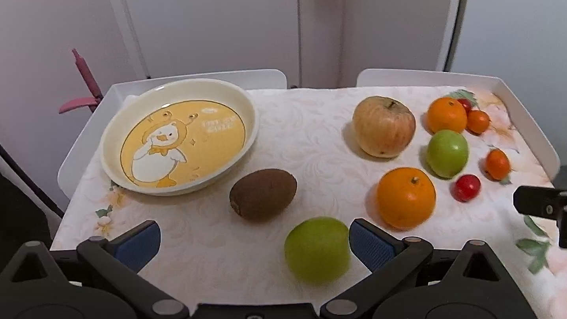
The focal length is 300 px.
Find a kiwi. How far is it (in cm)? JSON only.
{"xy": [262, 195], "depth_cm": 26.9}
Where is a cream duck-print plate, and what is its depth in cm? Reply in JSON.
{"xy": [183, 132], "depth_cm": 38.1}
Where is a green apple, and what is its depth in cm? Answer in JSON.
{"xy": [448, 150], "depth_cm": 27.6}
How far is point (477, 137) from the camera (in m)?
0.335
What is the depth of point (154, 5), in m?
1.148
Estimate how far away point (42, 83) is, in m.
0.754
